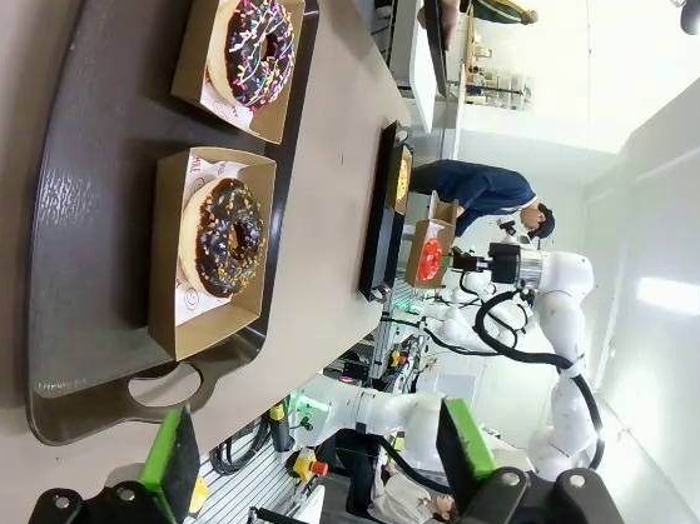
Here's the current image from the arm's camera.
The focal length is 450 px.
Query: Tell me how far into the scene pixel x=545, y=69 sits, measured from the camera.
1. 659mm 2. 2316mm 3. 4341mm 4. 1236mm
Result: 3
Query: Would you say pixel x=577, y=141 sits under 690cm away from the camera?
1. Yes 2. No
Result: 1
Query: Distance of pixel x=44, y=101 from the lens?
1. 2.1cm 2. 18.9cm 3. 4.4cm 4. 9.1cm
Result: 2
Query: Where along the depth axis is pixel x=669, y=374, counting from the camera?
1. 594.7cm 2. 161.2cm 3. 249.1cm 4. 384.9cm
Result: 3
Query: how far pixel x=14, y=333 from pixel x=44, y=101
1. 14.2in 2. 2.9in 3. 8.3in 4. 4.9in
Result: 4
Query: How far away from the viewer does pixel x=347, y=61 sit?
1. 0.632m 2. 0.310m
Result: 1
